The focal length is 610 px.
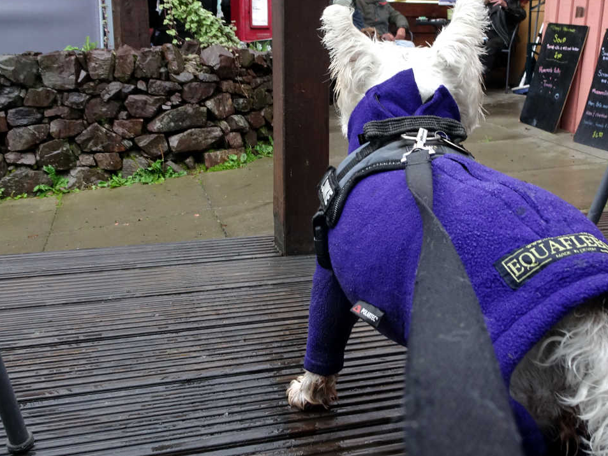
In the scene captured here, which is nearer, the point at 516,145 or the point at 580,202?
the point at 580,202

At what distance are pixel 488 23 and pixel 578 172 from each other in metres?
3.88

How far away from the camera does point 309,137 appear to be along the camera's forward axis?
125 inches

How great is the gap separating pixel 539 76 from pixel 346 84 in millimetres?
5806

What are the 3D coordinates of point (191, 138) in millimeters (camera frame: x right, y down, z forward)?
(-1063, -843, 5726)

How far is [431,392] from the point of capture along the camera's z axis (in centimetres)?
58

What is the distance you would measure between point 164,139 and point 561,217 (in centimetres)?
498

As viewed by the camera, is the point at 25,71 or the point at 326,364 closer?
the point at 326,364

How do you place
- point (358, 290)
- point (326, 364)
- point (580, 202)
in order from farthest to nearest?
point (580, 202), point (326, 364), point (358, 290)

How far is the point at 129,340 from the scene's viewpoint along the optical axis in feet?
7.73

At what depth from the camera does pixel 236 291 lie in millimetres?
2770

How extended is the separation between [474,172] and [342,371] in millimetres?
1057

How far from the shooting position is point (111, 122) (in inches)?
218

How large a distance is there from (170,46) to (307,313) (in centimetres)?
392

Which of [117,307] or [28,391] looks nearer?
[28,391]

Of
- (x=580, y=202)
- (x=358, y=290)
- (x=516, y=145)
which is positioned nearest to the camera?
(x=358, y=290)

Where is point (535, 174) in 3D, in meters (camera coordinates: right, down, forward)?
(1.99, -0.46, 5.18)

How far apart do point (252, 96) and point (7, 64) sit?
219cm

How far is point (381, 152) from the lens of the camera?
4.99 feet

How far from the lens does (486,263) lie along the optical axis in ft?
3.44

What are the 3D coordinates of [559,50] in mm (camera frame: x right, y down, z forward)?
(2805, -1945, 6582)

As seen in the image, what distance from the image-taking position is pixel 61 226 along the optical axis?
4579 millimetres

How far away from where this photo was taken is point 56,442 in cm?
177
